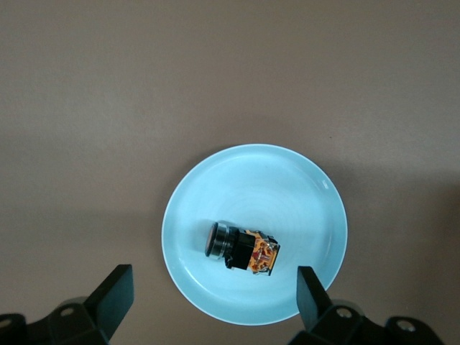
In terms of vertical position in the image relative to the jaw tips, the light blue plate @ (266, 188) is further up.
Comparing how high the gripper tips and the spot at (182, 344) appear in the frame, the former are higher.
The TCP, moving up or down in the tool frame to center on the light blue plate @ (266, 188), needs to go 4 cm up.
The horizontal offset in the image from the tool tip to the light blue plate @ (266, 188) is 5 cm to the right.
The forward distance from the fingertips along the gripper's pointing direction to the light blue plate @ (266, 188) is 13 cm.
